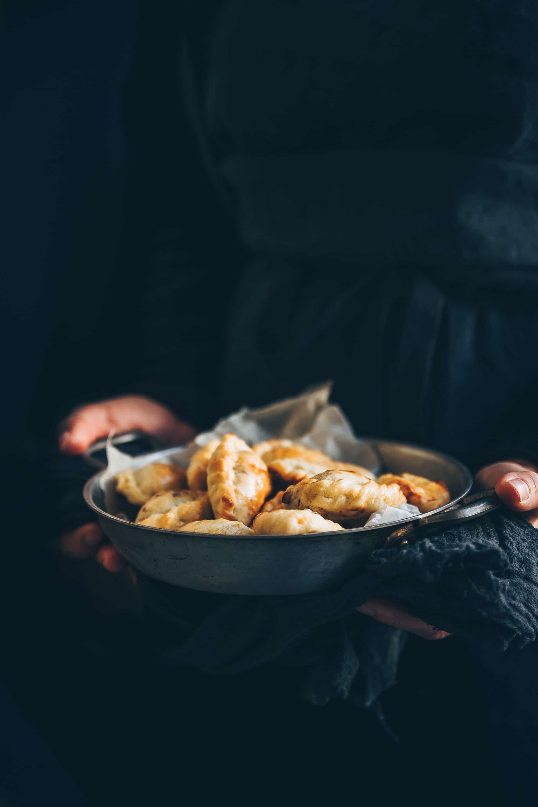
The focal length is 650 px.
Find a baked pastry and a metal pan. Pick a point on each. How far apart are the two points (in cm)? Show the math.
Baked pastry: at (342, 496), depth: about 42.7 cm
Metal pan: at (287, 551), depth: about 37.3 cm
Gap in the image plane: about 4.4 cm
Depth gap = 42.7 - 37.3 = 5.4 cm
Straight-line distance = sqrt(gap in the image plane^2 + depth gap^2) = sqrt(4.4^2 + 5.4^2) = 7.0 cm
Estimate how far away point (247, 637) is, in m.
0.444
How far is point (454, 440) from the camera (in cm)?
61.5
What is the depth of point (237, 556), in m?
0.378
